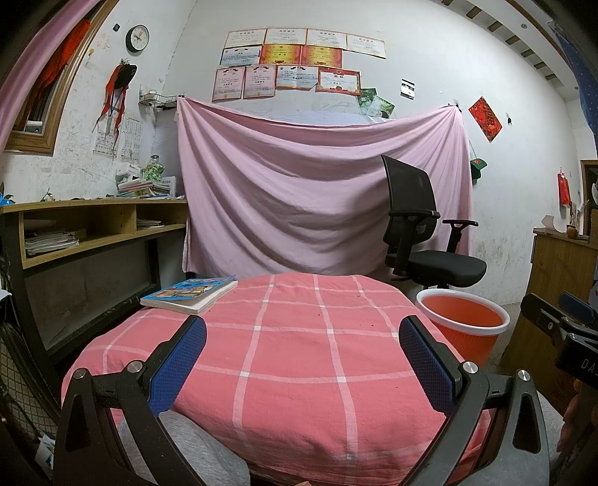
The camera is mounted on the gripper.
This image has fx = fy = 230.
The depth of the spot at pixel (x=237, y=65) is 1088mm.
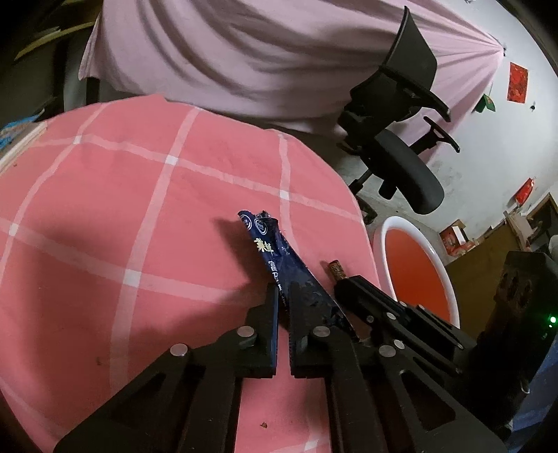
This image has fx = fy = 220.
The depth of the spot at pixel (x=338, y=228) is 225mm.
